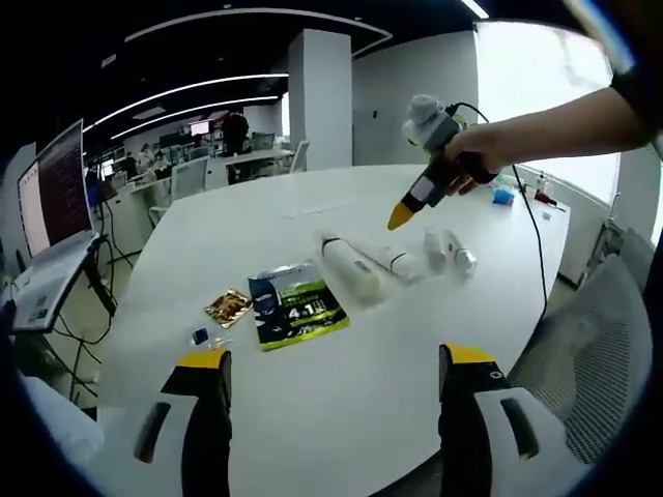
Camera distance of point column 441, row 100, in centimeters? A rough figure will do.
~212 centimeters
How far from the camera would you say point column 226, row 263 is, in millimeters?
~395 millimeters
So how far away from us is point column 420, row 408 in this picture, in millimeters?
~166 millimeters
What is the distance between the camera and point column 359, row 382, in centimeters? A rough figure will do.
~20 centimeters
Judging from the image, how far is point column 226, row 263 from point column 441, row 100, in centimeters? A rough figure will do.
~304 centimeters
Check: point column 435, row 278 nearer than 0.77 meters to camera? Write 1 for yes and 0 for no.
1
